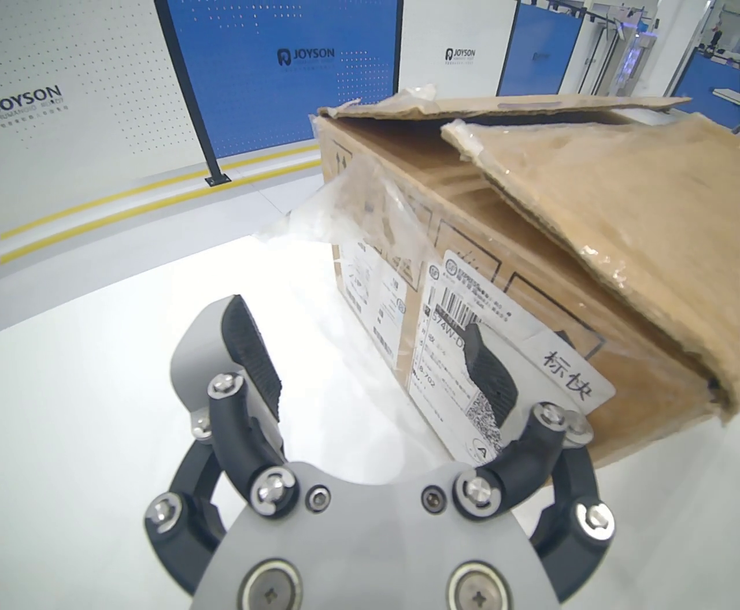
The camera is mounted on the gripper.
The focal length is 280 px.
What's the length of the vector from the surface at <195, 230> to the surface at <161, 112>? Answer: 2.3 feet
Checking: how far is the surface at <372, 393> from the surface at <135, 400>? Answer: 0.6 feet
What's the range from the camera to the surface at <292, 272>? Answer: 1.1 feet
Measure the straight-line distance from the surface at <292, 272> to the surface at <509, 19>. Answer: 11.4 feet
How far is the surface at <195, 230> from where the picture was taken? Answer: 4.7 feet
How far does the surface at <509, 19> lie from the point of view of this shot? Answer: 7.5 feet
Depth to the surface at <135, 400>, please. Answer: 0.7 feet
